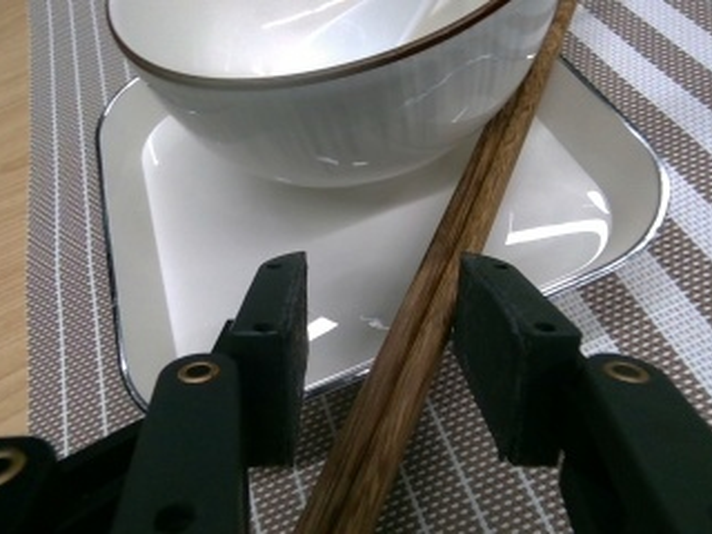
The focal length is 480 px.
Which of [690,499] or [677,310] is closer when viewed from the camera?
[690,499]

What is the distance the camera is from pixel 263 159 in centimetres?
11.3

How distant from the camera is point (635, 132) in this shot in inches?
5.22

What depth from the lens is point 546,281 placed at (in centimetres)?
13.4

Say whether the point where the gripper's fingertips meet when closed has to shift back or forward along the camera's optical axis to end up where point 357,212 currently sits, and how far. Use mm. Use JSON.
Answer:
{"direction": "forward", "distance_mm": 43}

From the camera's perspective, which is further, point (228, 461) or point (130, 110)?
point (130, 110)

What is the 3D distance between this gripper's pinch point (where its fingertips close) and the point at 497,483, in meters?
0.052

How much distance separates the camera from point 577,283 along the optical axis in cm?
11.6

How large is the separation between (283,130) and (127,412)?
0.317 feet

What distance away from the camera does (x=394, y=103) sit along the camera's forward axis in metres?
0.096

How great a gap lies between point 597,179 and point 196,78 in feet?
0.380

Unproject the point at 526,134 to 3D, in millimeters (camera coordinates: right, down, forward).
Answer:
(52, -40, 149)

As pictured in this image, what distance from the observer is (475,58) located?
96mm

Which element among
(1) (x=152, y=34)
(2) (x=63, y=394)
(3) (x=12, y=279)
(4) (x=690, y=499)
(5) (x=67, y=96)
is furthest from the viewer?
(5) (x=67, y=96)

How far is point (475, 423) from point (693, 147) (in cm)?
10.8

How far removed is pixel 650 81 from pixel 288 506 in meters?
0.174

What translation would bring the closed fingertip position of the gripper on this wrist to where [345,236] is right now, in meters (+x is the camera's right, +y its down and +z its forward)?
(-0.008, -0.017, 0.039)

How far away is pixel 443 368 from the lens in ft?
0.414

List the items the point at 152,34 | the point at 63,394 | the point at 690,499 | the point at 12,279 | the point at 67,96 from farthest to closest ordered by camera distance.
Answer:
the point at 67,96 → the point at 12,279 → the point at 63,394 → the point at 152,34 → the point at 690,499

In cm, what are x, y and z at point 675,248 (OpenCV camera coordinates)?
(8.7, -0.5, 13.5)

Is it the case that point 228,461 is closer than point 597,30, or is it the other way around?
point 228,461

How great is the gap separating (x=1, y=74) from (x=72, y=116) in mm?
73

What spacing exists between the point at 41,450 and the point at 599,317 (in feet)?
0.412

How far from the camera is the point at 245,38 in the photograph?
0.153m

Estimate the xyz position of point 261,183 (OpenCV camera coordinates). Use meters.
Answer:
(-0.034, -0.030, 0.171)

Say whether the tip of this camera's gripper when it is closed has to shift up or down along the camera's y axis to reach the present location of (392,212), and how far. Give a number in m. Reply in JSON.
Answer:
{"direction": "up", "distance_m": 0.025}

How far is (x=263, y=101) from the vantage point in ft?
0.308
